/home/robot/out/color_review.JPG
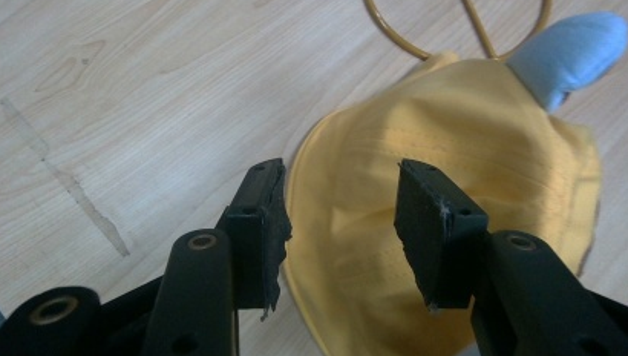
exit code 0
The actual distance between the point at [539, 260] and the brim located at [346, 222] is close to 0.128 meters.
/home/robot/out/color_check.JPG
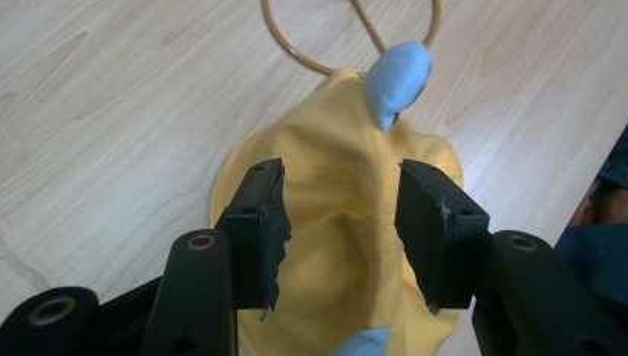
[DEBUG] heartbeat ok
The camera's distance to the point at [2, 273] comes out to 0.228 meters.
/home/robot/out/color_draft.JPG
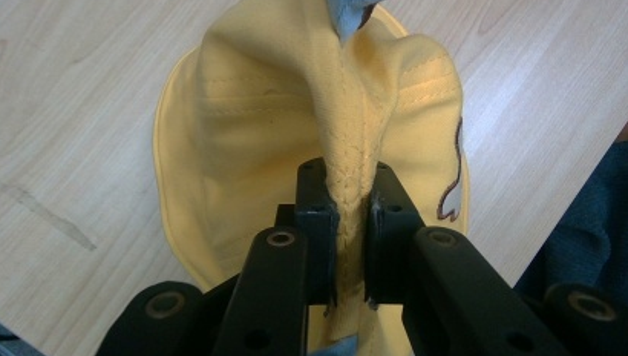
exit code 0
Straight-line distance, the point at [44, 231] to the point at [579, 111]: 0.400 meters.
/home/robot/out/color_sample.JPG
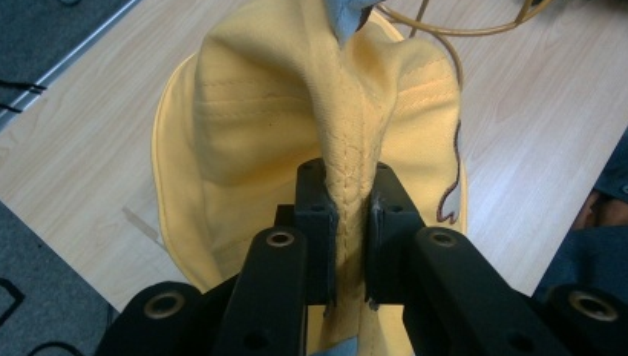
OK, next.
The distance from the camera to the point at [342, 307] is 0.091 meters.
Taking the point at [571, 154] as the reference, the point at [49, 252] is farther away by 0.560 meters.
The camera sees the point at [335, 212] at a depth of 0.086 meters.
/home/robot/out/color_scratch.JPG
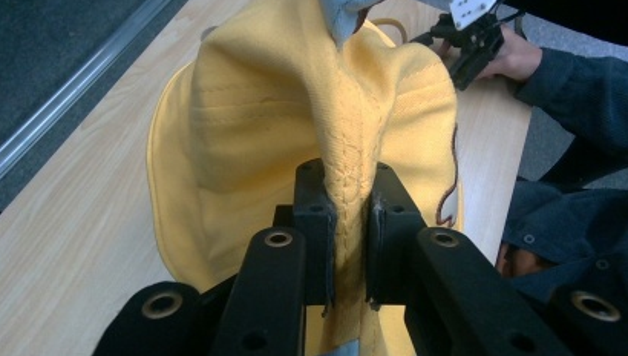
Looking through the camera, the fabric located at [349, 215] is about 0.088 meters away.
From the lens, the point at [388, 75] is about 0.105 meters away.
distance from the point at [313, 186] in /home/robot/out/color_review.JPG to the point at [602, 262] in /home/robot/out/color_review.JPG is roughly 0.217 meters
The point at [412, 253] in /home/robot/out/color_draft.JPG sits 0.074 meters from the camera.
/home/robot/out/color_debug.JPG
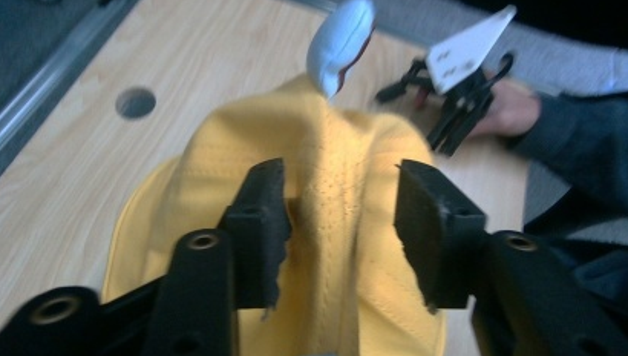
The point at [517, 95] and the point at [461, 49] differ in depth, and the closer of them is the point at [461, 49].
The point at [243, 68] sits 0.462 meters from the camera.
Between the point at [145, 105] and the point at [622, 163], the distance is 0.581 meters.
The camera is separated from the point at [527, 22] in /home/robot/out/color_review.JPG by 0.276 meters.
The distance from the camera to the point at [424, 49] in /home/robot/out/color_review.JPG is 0.265 meters.
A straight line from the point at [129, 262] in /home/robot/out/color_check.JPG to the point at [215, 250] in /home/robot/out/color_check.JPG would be 0.206 meters long.
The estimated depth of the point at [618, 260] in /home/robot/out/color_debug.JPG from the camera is 0.418 meters.
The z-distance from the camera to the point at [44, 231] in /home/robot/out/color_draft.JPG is 0.235 meters.
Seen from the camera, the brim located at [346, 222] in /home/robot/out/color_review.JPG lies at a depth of 0.189 meters.
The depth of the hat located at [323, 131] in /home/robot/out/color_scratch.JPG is 0.088 meters.
